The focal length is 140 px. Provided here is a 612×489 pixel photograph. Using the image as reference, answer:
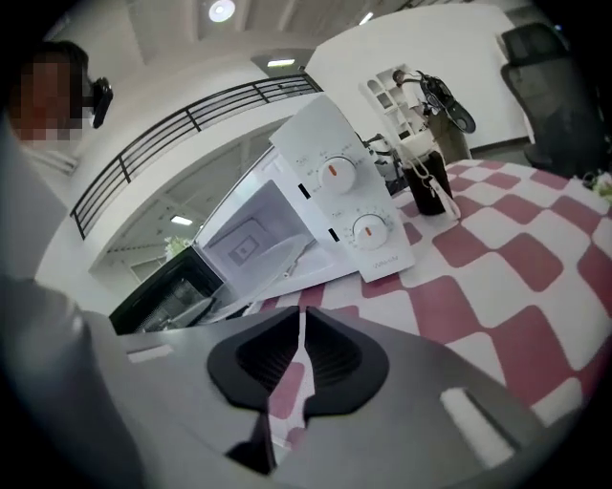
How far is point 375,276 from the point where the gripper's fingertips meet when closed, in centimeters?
13.6

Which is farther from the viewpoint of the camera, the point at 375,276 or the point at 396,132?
the point at 396,132

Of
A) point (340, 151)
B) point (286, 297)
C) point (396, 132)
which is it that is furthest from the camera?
point (396, 132)

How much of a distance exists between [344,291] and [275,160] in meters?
0.23

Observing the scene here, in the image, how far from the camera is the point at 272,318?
0.08 meters

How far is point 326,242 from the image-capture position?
0.22 metres

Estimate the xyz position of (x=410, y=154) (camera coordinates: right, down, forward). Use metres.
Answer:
(0.179, -0.150, 0.195)

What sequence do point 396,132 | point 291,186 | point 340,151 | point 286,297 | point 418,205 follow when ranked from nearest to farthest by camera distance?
1. point 340,151
2. point 291,186
3. point 418,205
4. point 286,297
5. point 396,132

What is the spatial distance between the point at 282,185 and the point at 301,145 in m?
0.07

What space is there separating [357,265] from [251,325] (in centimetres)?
15.7

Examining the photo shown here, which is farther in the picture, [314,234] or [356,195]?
[314,234]

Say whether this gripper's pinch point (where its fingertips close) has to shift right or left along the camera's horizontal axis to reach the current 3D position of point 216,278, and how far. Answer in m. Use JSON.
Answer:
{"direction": "left", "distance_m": 0.233}

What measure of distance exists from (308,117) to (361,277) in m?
0.24

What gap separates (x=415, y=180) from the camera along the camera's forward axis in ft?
0.70

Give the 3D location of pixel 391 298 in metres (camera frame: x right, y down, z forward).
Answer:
(0.115, 0.078, 0.171)

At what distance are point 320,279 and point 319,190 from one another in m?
0.17

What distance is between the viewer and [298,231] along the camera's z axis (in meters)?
0.51

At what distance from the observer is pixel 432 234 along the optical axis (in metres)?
0.20

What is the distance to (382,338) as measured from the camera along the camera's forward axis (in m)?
0.06

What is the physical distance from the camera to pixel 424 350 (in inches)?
1.82

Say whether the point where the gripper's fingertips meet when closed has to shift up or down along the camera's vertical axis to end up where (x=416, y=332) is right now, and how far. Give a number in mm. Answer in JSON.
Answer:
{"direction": "down", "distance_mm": 46}

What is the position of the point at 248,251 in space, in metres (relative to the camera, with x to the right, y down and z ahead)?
(-0.199, 0.037, 0.467)

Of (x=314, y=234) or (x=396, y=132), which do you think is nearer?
(x=314, y=234)

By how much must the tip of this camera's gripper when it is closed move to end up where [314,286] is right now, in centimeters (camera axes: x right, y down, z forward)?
(2.3, 4.6, 20.0)

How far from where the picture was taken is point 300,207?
0.20 meters

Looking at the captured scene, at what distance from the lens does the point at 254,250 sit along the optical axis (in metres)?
0.49

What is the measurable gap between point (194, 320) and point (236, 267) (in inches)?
10.02
